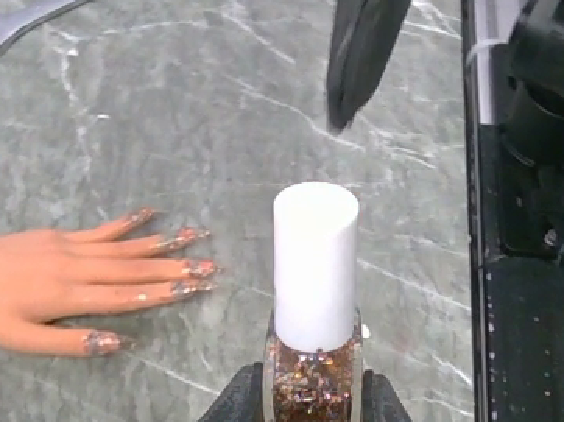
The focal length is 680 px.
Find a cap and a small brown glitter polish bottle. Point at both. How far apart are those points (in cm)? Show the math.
Cap: at (315, 206), depth ≈ 11.9 cm
Small brown glitter polish bottle: at (315, 362), depth ≈ 13.1 cm
Offset in the image plane ≈ 2.8 cm
Depth offset = 13.1 - 11.9 = 1.2 cm
Total distance = √(offset in the image plane² + depth offset²) = √(2.8² + 1.2²) = 3.0 cm
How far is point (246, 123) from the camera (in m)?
0.519
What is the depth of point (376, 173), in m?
0.504
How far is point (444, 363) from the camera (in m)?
0.440
